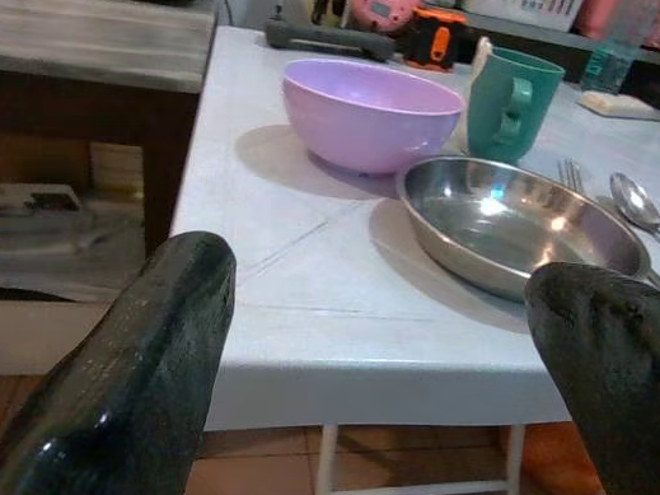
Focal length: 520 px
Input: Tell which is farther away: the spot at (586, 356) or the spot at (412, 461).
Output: The spot at (412, 461).
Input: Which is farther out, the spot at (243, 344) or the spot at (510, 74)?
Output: The spot at (510, 74).
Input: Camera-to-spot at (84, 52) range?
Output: 552mm.
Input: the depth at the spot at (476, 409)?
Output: 259mm.
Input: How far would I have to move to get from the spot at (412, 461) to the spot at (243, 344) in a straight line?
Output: 867mm.
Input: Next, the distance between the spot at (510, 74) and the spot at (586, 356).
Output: 390mm.
